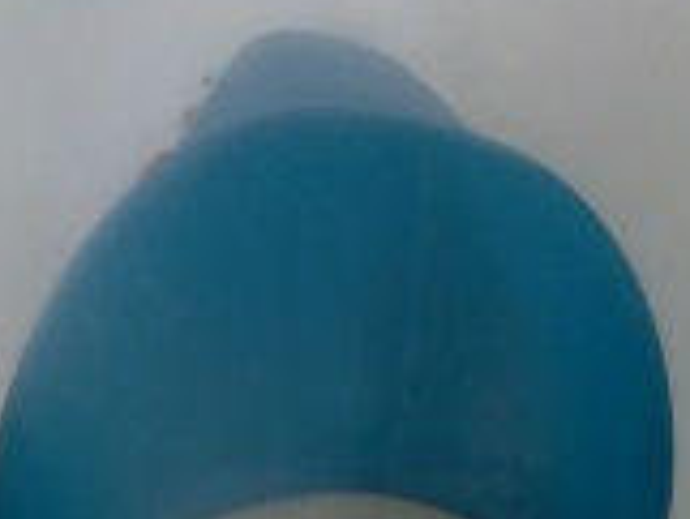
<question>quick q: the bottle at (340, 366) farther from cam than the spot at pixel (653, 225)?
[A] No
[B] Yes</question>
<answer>A</answer>
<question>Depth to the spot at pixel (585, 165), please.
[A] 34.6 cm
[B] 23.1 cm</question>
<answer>B</answer>
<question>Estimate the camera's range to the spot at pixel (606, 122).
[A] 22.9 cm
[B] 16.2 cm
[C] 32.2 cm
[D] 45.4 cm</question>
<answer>A</answer>
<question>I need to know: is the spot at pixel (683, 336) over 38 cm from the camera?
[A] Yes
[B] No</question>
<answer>B</answer>
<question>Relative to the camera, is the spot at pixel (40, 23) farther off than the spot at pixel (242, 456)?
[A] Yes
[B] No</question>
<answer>A</answer>
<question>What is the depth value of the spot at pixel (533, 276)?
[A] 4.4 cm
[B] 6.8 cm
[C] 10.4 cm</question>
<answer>B</answer>
